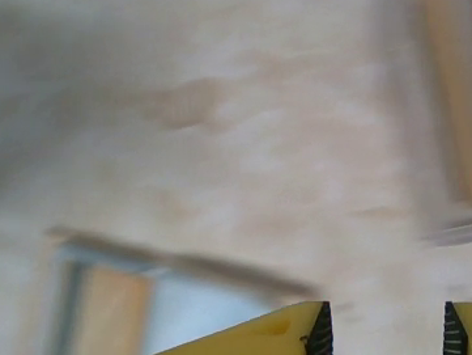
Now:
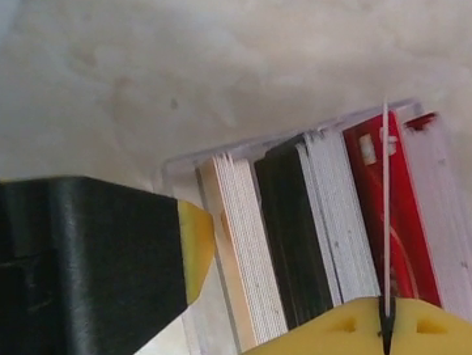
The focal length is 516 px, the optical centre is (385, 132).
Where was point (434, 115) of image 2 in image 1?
out of view
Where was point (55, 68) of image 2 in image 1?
out of view
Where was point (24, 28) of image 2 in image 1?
out of view
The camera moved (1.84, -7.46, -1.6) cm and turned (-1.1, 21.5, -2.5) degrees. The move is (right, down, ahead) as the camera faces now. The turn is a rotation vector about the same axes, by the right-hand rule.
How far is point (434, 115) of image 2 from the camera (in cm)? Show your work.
In image 1: out of view, so can't triangulate
Depth by eye: about 17.6 cm
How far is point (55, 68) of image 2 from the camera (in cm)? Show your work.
In image 1: out of view, so can't triangulate
Depth by eye: about 23.6 cm
